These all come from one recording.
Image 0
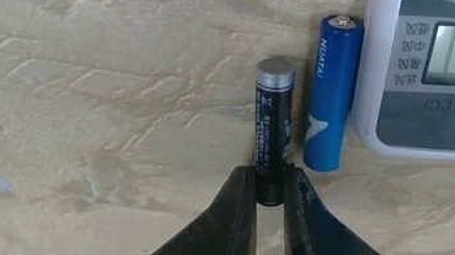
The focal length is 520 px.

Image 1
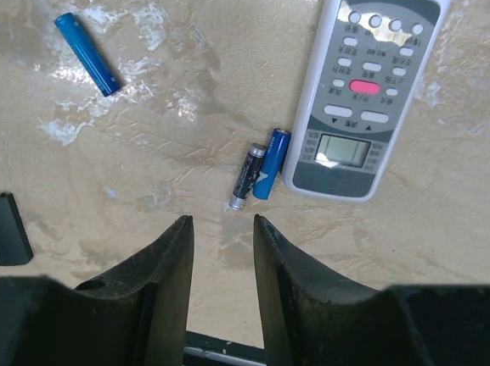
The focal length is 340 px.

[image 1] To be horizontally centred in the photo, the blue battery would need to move right.
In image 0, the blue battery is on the right.
